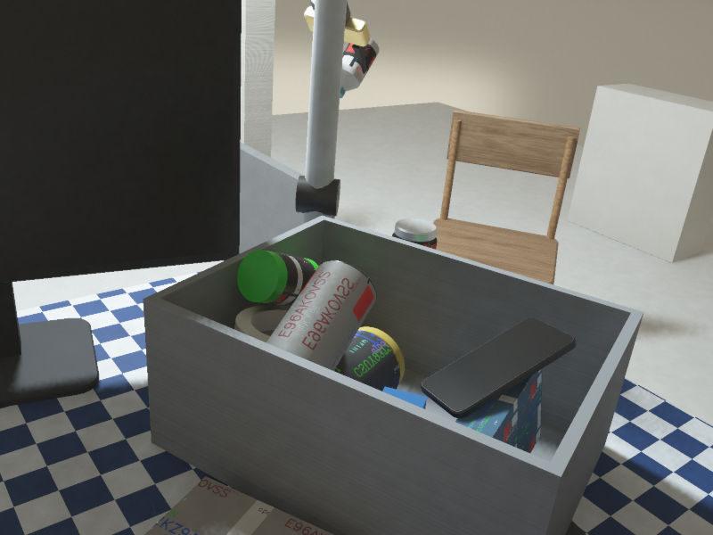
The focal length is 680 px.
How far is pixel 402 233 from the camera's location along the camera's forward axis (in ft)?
3.289

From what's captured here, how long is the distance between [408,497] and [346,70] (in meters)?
1.126

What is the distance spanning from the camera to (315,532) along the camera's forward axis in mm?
589

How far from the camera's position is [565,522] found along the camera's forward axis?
1.981 feet

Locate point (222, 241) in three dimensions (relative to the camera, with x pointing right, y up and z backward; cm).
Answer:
(-16.9, 3.3, -85.9)

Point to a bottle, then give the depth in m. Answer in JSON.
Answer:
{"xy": [274, 276], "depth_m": 0.708}

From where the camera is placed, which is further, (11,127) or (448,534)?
(11,127)

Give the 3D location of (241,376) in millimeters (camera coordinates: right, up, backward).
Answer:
(-102, -97, -604)

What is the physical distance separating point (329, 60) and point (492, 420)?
24.44 inches

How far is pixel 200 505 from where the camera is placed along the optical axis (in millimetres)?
608

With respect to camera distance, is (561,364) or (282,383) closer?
(282,383)

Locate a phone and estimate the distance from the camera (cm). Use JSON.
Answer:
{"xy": [496, 366], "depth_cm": 63.2}

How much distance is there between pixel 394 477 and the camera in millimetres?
546

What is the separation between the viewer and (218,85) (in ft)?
2.547

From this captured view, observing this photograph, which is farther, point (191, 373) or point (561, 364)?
point (561, 364)

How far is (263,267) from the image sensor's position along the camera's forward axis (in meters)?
0.716

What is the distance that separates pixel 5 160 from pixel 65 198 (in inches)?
2.80

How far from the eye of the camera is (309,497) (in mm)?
608

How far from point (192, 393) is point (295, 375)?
0.446ft

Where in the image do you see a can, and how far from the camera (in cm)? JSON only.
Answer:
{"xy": [326, 314], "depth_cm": 61.8}
